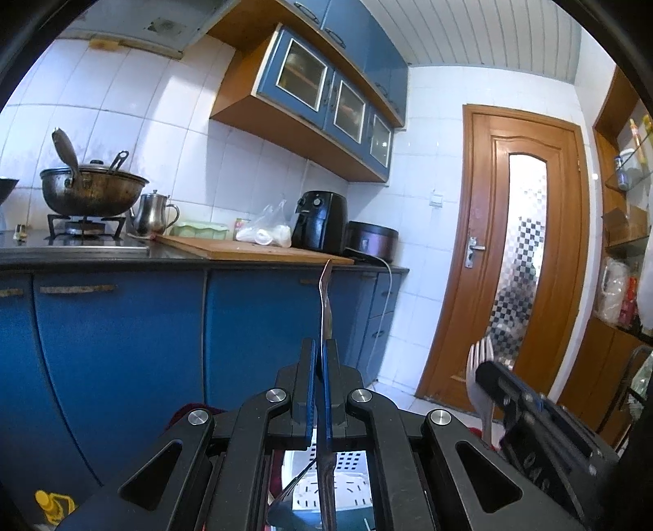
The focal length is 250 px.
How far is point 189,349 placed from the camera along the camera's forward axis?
1.606 feet

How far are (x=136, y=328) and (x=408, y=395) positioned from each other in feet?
5.105

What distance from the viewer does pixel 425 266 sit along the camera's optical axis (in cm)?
142.4

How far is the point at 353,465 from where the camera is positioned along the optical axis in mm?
269

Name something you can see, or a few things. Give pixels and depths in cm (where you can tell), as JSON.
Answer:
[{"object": "metal spoon", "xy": [325, 302]}, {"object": "wooden board", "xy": [253, 249]}, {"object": "wooden door", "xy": [514, 253], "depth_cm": 110.0}]

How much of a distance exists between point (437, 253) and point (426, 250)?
6.8 cm

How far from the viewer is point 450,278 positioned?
1.322 m

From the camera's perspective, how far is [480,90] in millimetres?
1078

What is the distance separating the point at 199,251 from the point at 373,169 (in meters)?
1.179

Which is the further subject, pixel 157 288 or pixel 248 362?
pixel 248 362

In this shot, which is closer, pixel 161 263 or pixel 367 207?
pixel 161 263

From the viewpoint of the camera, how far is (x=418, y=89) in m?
1.324

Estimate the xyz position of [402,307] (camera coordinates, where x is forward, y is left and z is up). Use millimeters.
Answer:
(1509, -506, -173)

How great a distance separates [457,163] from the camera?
4.129 ft

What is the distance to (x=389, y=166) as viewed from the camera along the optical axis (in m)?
1.502

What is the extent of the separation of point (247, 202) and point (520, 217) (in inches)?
57.70

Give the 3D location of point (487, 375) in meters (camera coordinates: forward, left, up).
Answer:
(0.127, -0.106, -0.062)

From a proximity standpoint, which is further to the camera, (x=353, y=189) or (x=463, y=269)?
(x=353, y=189)
